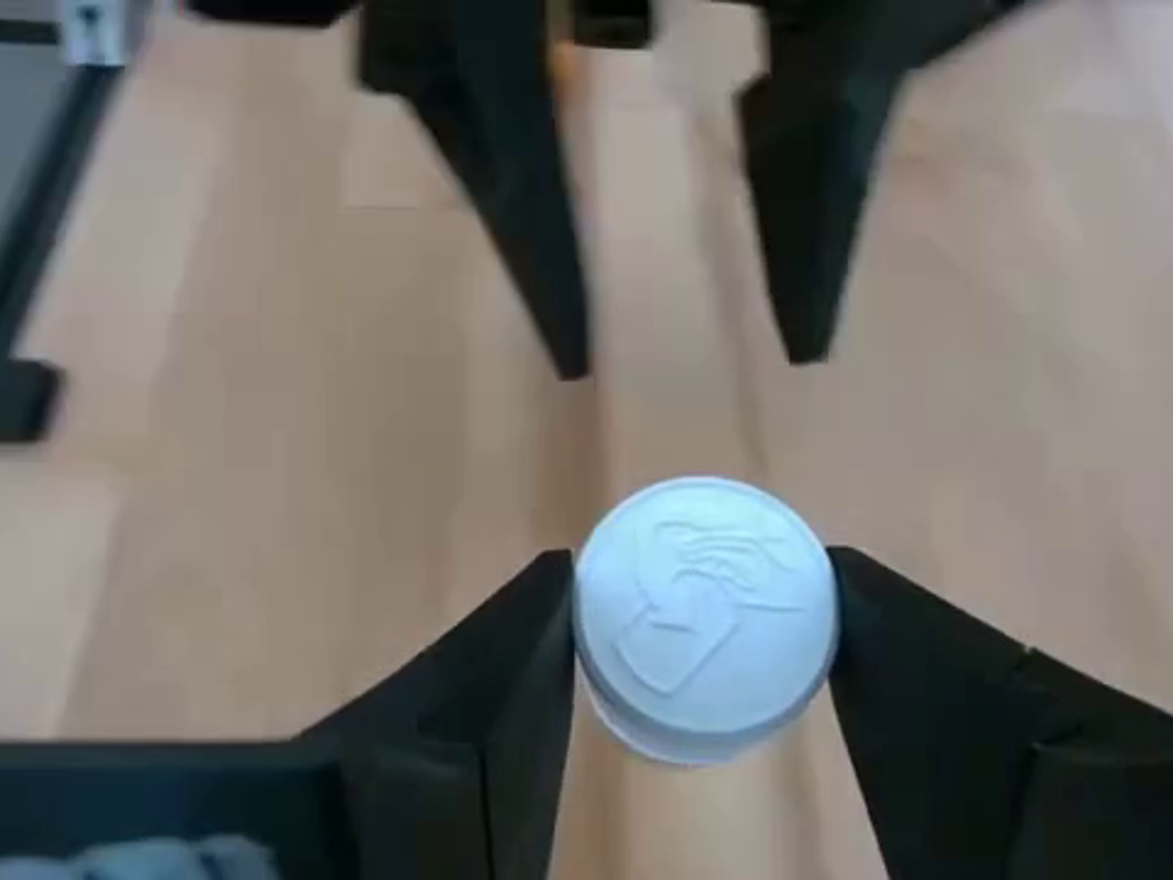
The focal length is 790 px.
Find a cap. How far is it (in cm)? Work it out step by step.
Pixel: (702, 565)
Endpoints: (706, 477), (706, 763)
Size in the image = 763 - 477 = 286 px
Physical size: about 3.5 cm
Depth = focal length * physical size / size in the image = 790 * 3.5 / 286 = 9.7 cm
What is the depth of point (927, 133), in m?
0.317
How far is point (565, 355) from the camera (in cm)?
14.8
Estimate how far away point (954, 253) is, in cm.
28.7
